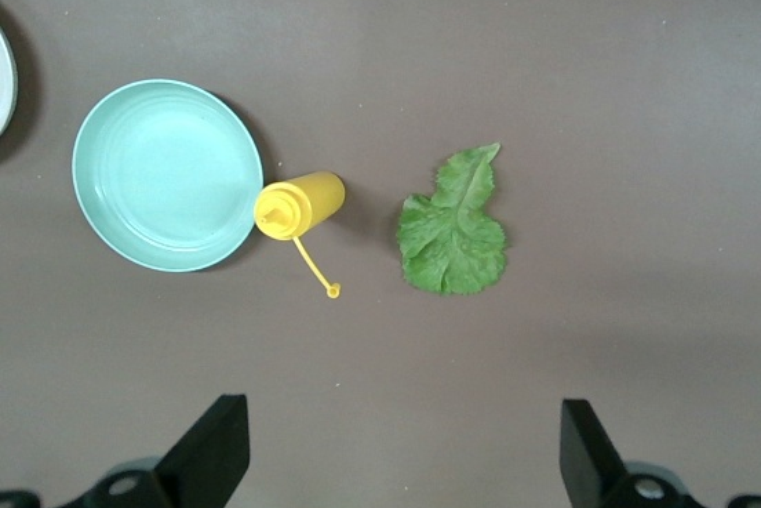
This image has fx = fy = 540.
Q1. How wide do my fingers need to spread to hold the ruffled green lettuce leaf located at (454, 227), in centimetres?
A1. 9.7 centimetres wide.

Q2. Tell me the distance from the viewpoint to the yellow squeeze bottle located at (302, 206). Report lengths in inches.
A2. About 16.7 inches from the camera.

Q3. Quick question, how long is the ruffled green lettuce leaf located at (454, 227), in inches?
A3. close to 5.6 inches

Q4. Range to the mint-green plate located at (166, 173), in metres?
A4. Approximately 0.563 metres.

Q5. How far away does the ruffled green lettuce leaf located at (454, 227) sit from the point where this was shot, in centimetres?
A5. Its depth is about 56.1 centimetres.

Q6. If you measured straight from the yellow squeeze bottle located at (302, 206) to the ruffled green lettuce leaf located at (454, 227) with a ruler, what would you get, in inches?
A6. Somewhere around 7.3 inches.

